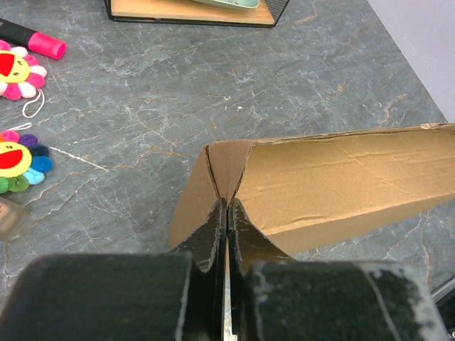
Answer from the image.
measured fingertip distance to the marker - 14.4 inches
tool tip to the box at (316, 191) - 2.4 inches
